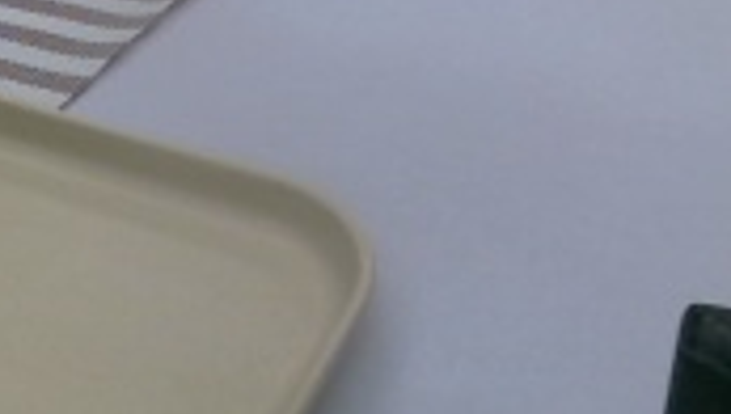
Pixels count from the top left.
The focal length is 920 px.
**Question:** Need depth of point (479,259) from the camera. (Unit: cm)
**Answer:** 22.4 cm

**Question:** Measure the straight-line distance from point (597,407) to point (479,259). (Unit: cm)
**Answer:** 4.6 cm

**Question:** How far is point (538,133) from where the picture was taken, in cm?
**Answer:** 26.9 cm

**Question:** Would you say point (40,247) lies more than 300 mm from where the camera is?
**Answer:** no

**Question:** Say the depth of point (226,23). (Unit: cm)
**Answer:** 30.8 cm

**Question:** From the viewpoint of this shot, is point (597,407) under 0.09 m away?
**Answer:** no

